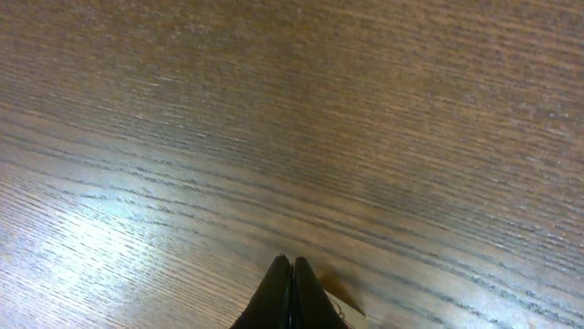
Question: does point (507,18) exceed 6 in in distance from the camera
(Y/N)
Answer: N.

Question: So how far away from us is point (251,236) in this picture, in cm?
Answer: The camera is 12.7 cm from point (251,236).

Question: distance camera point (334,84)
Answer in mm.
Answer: Maybe 113 mm.

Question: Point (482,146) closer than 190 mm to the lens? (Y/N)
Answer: Y.

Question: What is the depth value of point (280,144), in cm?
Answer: The camera is 12.0 cm from point (280,144).

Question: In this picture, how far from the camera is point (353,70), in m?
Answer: Close to 0.110 m.

